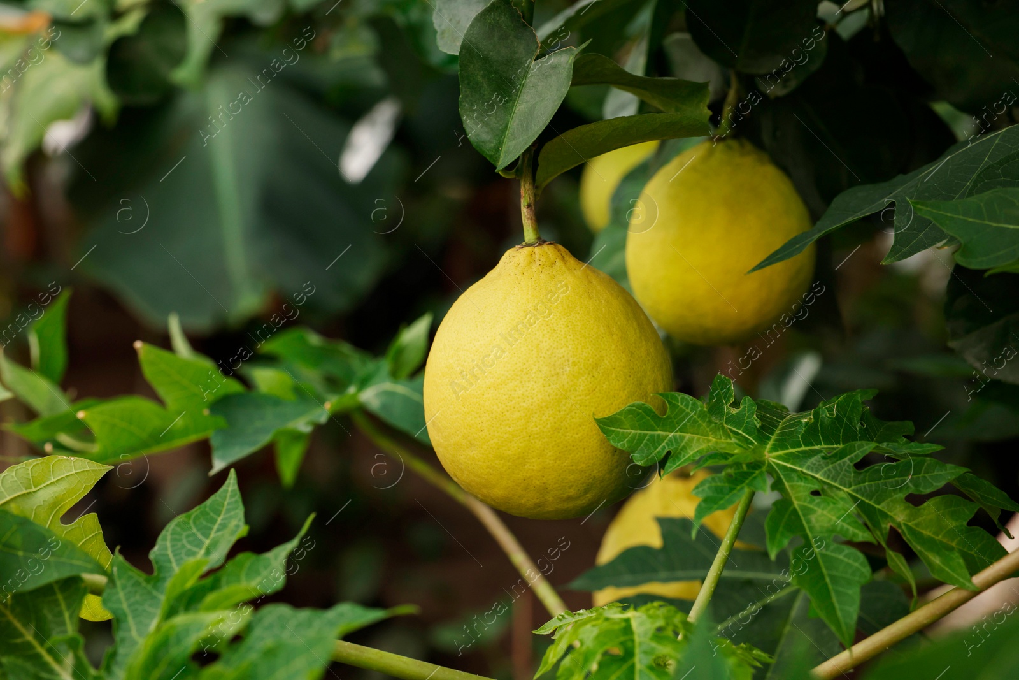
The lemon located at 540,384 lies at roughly 413 millimetres from the camera.
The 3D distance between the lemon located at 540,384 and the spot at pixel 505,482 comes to 46 millimetres.
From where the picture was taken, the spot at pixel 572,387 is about 414 millimetres away.
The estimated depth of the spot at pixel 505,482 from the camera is 426 millimetres.
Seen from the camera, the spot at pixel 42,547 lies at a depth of 391 millimetres.
